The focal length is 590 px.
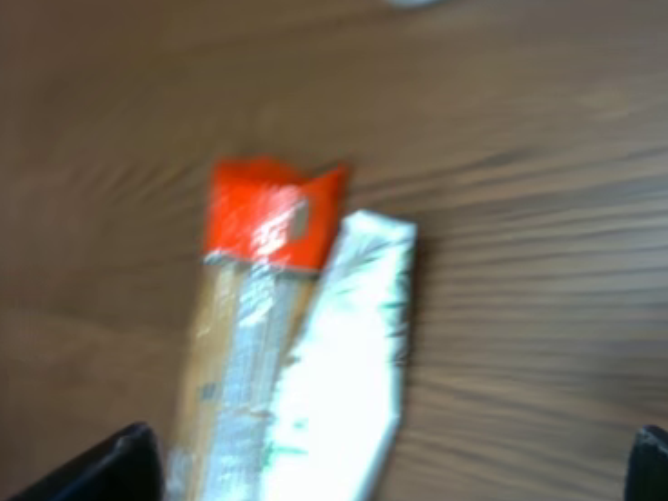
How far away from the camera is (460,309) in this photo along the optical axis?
309mm

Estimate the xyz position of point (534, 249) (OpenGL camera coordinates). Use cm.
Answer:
(10.2, 0.0, -29.1)

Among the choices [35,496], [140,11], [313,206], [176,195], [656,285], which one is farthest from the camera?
[140,11]

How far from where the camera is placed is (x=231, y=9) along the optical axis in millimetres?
420

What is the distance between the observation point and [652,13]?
0.270 m

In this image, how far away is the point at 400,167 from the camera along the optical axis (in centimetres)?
33.6

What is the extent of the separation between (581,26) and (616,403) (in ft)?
0.617

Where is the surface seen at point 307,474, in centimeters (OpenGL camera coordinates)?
(-1.3, -11.5, -30.5)

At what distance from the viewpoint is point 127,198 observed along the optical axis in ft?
1.501

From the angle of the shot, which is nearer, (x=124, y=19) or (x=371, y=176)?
(x=371, y=176)

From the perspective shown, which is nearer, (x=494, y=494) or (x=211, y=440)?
(x=494, y=494)

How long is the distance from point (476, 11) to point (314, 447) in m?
0.252

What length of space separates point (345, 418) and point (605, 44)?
0.758ft

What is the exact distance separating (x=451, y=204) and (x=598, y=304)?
0.093m

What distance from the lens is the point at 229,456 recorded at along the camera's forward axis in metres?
0.336

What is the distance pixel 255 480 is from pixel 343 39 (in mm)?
266

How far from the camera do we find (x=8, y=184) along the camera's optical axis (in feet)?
1.785

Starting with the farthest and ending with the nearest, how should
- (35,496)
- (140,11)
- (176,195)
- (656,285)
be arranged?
(140,11) → (176,195) → (656,285) → (35,496)

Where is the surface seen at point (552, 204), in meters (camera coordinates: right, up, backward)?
(0.111, 0.023, -0.288)

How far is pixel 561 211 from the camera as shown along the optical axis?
285 mm

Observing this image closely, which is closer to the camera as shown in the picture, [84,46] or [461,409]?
[461,409]

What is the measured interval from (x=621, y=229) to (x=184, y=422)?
26.9 cm

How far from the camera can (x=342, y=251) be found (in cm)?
31.6
